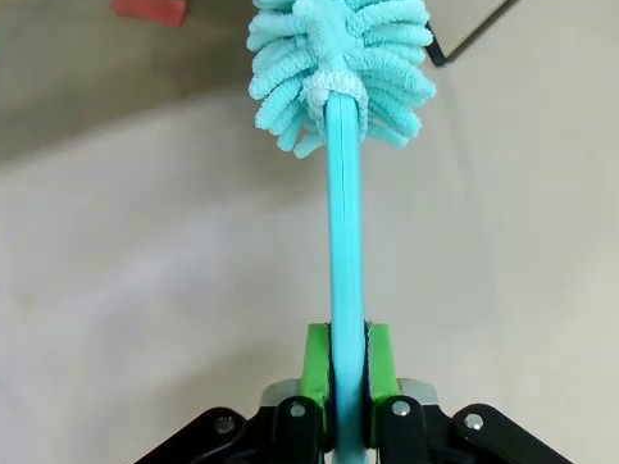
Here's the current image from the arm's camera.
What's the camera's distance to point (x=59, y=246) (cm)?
23.3 cm
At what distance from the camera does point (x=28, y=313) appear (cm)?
22.3 cm
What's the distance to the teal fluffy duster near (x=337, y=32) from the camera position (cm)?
13.0 cm
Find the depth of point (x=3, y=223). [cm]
22.6 cm
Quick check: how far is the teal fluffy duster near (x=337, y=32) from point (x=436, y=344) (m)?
0.209 m
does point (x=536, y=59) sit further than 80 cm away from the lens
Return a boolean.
false
